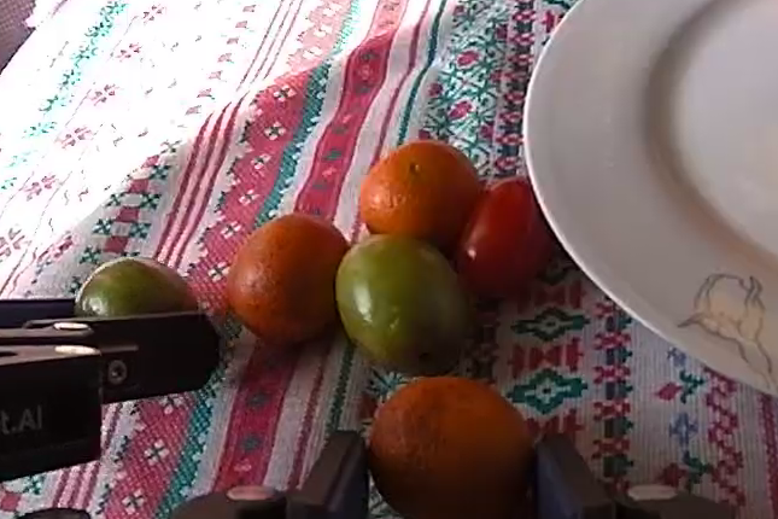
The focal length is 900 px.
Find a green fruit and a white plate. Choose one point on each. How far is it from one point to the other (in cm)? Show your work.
Green fruit: at (399, 295), depth ≈ 19.1 cm
White plate: at (668, 175), depth ≈ 21.1 cm
Gap in the image plane ≈ 6.9 cm
Depth gap = 21.1 - 19.1 = 2.0 cm
Total distance = √(gap in the image plane² + depth gap²) = √(6.9² + 2.0²) = 7.2 cm
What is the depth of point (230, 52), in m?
0.339
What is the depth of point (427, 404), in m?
0.143
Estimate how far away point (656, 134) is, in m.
0.223
